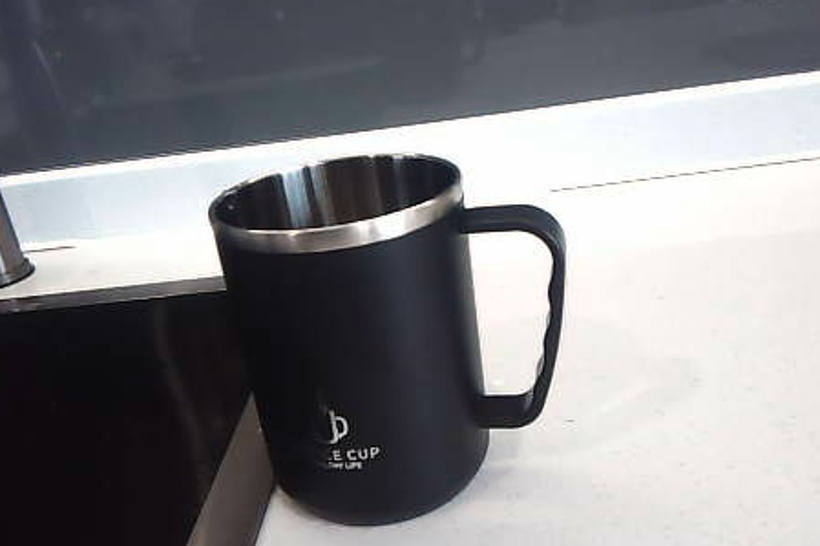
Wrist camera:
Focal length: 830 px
How much jaw opening does the black mug require, in centimeters?
10.8 cm, roughly.
Give the depth of the table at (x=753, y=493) relative to the camera. Measure in centimeters.
I'd say 27.5 cm.
distance camera the black mug
Measure in centimeters.
25.2 cm.
